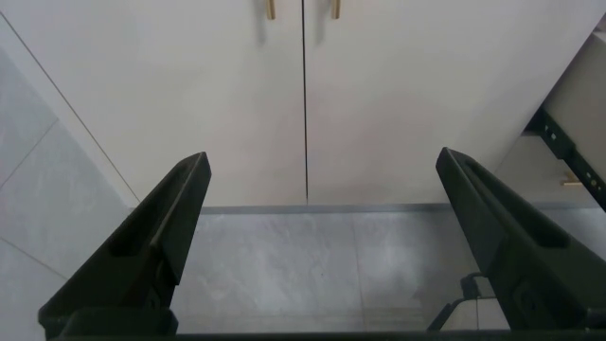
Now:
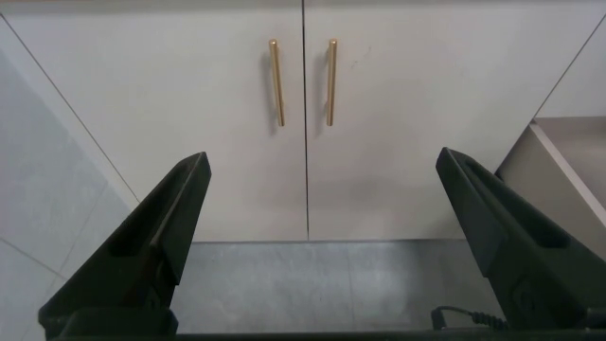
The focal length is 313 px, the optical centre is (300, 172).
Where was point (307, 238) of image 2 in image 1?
[306, 203]
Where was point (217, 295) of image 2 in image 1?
[200, 269]
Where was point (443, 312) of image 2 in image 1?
[476, 279]
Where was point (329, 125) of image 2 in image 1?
[332, 19]
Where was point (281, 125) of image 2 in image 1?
[268, 19]
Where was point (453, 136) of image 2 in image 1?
[488, 46]
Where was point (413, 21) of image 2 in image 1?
out of view
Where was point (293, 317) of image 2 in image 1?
[289, 294]
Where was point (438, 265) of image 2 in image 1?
[458, 235]
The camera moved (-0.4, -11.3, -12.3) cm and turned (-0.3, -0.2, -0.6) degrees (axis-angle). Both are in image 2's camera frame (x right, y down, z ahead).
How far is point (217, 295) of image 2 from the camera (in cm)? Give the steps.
Match in image 1: (200, 269)
Lens distortion: small
Corrected for the turn = (200, 269) rotated by (0.3, 0.2, 0.6) degrees = (200, 266)
Disparity in y = 266 - 295 = -29 px
Pixels from centre = 266 - 172 = 94 px
Depth = (focal length * move down - pixels from centre * move ahead) / disparity = (313 * (-11.3) - 94 * (-12.3)) / (-29) = (-3536.9 - (-1156.2)) / (-29) = -2380.7 / (-29) = 82.1 cm
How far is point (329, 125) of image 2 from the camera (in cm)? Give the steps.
Match in image 1: (332, 19)
Lens distortion: small
Corrected for the turn = (332, 19) rotated by (0.3, 0.2, 0.6) degrees = (335, 17)
Disparity in y = 17 - 125 = -108 px
Pixels from centre = 17 - 172 = -155 px
Depth = (focal length * move down - pixels from centre * move ahead) / disparity = (313 * (-11.3) - (-155) * (-12.3)) / (-108) = (-3536.9 - 1906.5) / (-108) = -5443.4 / (-108) = 50.4 cm
